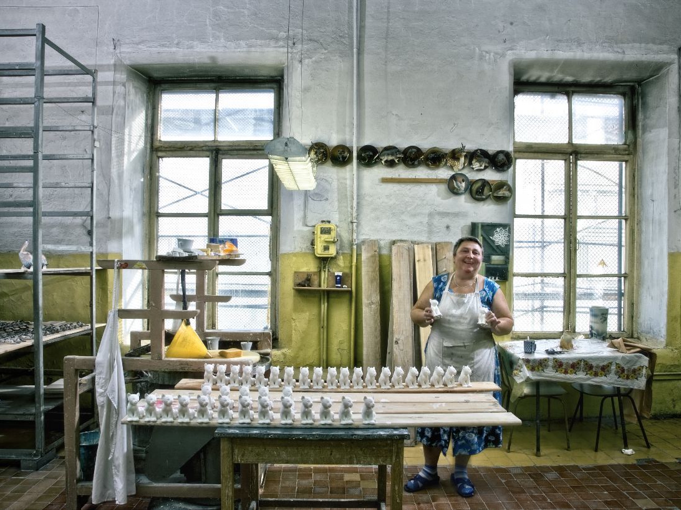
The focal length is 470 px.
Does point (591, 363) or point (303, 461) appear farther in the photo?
point (591, 363)

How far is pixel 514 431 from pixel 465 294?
6.41 feet

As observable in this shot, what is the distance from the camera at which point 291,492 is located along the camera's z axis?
3490 millimetres

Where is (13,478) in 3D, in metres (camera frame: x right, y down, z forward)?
(-2.51, 1.72, 3.69)

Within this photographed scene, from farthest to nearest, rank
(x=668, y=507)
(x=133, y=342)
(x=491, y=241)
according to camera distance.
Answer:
(x=491, y=241) → (x=133, y=342) → (x=668, y=507)

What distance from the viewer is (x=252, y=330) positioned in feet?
14.1

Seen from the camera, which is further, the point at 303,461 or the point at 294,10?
the point at 294,10

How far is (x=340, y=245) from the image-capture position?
4.87 meters

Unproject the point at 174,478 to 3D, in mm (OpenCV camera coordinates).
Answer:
(-1116, 1507, 3210)

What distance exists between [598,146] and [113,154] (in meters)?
5.31

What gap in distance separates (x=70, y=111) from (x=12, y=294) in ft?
6.55

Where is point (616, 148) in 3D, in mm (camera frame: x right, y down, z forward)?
(3180, -1228, 5368)

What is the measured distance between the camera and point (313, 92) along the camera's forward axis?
4.89m

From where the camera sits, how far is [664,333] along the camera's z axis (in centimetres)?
496

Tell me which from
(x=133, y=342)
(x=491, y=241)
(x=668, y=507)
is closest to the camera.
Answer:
(x=668, y=507)

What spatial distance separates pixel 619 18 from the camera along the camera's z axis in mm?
4944

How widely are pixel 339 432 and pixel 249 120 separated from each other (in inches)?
154

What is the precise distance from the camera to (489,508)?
326 centimetres

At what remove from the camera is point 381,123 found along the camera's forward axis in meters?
4.89

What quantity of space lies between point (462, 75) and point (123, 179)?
367 centimetres

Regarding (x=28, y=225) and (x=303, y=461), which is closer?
(x=303, y=461)

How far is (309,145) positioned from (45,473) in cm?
365

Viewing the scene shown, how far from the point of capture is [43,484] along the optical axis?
359 centimetres
